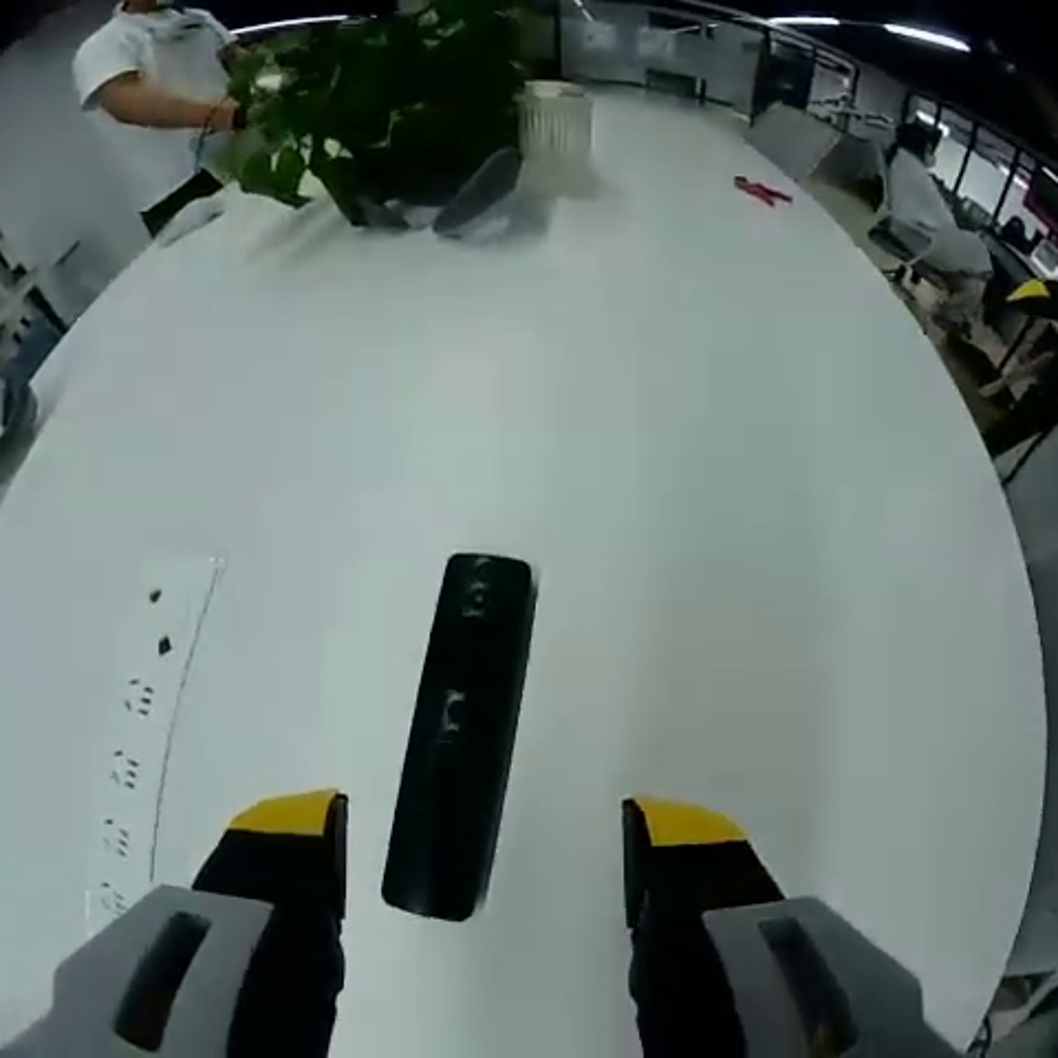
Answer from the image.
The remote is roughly 0.041 m across.
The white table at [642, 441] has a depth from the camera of 0.235 m.
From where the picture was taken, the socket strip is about 0.190 m away.
